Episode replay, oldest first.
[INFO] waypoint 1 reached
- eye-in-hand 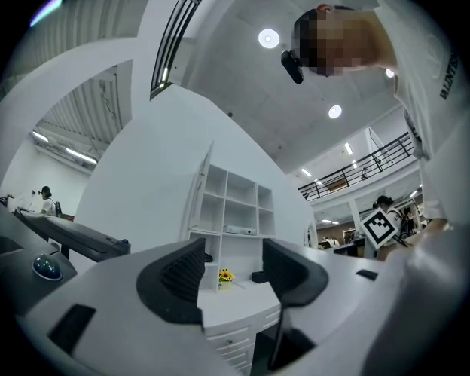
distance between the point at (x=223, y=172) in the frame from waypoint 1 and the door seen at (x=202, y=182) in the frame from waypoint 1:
1.8 ft
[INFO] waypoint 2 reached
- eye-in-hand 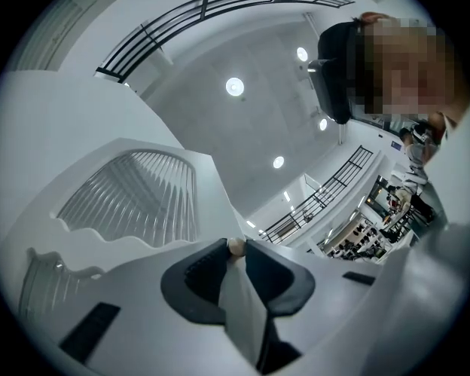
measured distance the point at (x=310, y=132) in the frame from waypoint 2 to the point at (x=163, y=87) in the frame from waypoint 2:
21.4 ft
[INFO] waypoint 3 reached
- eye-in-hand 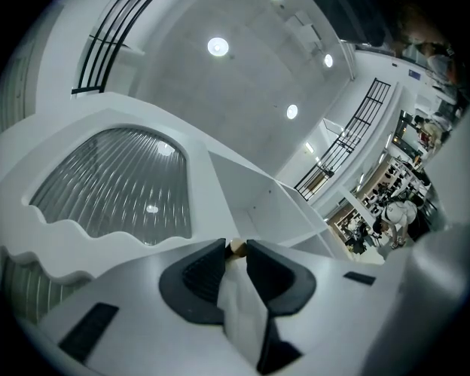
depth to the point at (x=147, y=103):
3.8 ft
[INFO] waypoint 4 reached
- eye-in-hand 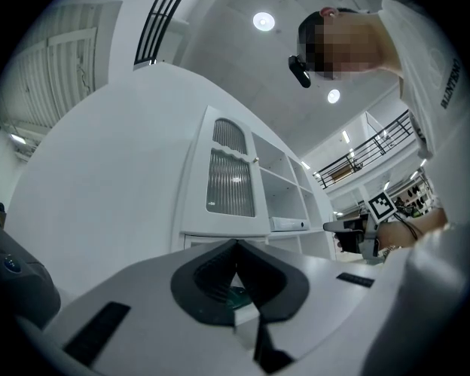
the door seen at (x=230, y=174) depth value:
1.4 ft
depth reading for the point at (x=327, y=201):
6.7 ft
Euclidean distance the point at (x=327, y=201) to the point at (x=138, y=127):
10.1 ft
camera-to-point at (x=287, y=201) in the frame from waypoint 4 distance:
2.5 ft
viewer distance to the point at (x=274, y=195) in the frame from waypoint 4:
2.8 ft
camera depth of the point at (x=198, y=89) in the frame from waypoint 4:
3.7 ft
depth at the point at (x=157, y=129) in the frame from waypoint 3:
0.6 ft
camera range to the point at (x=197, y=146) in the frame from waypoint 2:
13.7 ft
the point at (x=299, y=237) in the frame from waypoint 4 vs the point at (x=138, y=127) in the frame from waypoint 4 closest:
The point at (x=138, y=127) in the frame from waypoint 4
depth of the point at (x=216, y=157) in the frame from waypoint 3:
1.2 ft
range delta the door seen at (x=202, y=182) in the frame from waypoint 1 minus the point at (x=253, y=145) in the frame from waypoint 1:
-4.8 ft
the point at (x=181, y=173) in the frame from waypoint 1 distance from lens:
3.8 ft
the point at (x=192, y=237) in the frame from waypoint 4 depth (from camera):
0.8 ft
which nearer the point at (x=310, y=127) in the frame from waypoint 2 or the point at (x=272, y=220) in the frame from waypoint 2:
The point at (x=310, y=127) in the frame from waypoint 2
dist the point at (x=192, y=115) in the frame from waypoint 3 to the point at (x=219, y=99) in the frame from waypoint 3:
3.7 ft
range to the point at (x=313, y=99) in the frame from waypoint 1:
10.5 ft
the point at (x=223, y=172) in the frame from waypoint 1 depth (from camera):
4.0 ft
